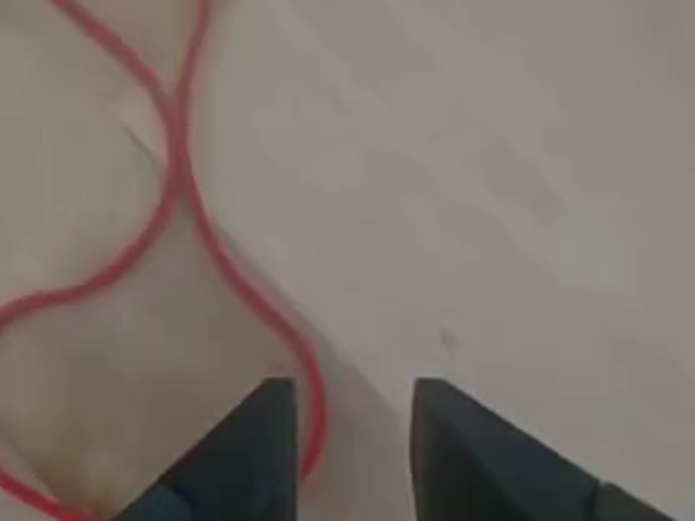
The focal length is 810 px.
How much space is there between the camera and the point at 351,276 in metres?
0.132

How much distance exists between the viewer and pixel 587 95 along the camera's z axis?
0.145 metres

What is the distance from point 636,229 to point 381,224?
0.044 m

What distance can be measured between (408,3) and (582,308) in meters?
0.060

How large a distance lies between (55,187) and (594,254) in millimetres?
90

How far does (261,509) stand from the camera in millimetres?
69

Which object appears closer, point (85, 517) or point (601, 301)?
point (85, 517)

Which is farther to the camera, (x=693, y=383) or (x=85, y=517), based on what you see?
(x=693, y=383)

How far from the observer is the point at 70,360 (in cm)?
12.2

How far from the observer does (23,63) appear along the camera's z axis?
0.128 metres

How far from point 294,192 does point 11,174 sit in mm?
45

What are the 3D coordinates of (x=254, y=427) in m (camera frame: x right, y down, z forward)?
(-0.010, 0.018, 0.086)

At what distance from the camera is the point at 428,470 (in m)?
0.096

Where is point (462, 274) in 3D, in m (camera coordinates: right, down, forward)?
(0.019, 0.002, 0.136)

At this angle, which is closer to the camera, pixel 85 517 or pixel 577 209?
pixel 85 517

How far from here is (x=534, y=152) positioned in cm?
14.1

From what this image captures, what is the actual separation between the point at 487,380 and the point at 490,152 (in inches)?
1.52

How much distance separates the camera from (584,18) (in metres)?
0.147

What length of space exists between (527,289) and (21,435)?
8.5 centimetres

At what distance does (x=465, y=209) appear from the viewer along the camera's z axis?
0.451 feet

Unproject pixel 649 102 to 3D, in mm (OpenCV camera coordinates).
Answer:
(52, -27, 147)
